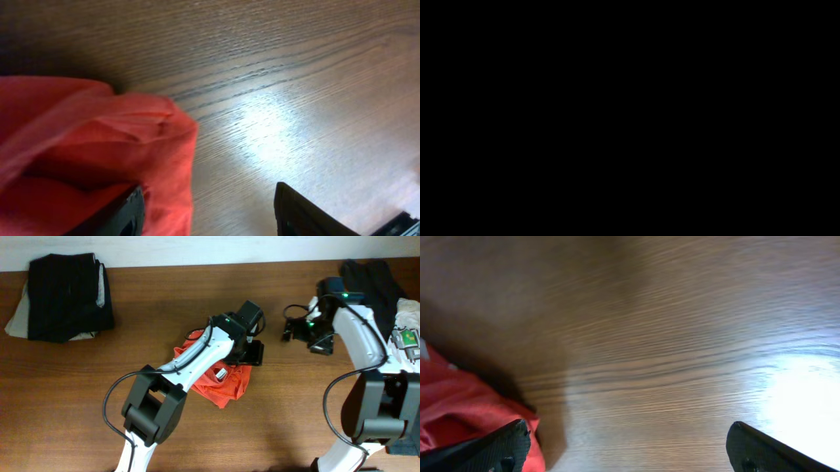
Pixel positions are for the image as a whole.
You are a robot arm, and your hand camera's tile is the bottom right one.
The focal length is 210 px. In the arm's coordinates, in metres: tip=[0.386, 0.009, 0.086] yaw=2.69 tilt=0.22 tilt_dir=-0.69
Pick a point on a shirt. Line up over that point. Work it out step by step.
Shirt: pixel (459, 410)
Going straight down, the gripper lands at: (652, 353)
Error right in the image ≈ -0.171 m
Error up in the image ≈ -0.054 m
Image right, in the arm's axes = (cos(yaw), sin(yaw)) = (cos(2.69), sin(2.69)) = (-0.900, 0.436)
Image up, in the arm's axes = (-sin(yaw), cos(yaw)) = (-0.436, -0.900)
Move = error right · image right + error up · image up = -0.171 · (-0.900, 0.436) + (-0.054) · (-0.436, -0.900) = (0.177, -0.026) m
Target = tip + move = (0.386, 0.009) + (0.177, -0.026) = (0.563, -0.017) m
Distance to move = √(0.177² + (-0.026)²) = 0.179 m
Lined up before moving (within 0.02 m)? 0.179 ≥ 0.02, so no
